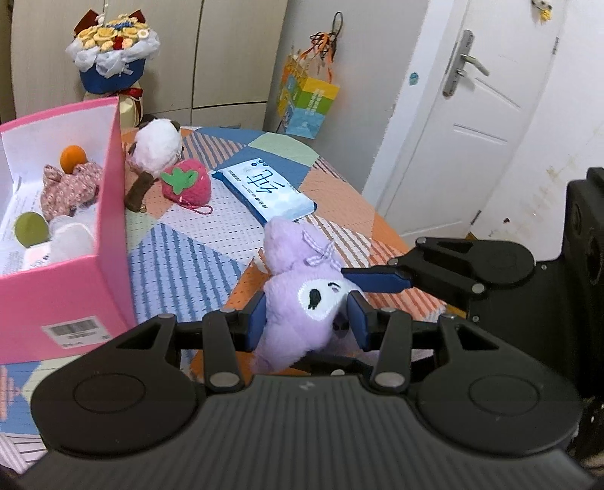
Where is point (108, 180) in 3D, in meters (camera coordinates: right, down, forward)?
(-0.155, -0.041, 0.181)

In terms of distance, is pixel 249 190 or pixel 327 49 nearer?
pixel 249 190

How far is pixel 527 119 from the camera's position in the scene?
958mm

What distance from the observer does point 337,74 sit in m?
0.769

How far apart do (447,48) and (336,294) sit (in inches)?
29.56

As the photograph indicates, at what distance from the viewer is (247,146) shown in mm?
475

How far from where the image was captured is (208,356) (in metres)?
0.070

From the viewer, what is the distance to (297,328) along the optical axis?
0.136 metres

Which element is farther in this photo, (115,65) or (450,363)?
(115,65)

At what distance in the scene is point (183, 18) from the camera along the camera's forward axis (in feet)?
2.230

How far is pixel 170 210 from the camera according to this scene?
308 millimetres

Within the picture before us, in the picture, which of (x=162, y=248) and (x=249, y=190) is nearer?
(x=162, y=248)

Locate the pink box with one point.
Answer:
(57, 294)

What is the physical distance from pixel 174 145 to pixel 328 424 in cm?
36.8

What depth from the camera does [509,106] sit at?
32.76 inches

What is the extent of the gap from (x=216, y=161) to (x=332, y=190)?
0.183 meters

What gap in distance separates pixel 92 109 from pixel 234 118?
907 mm

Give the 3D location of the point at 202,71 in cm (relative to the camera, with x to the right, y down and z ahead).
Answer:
(-38.1, -60.0, 87.0)
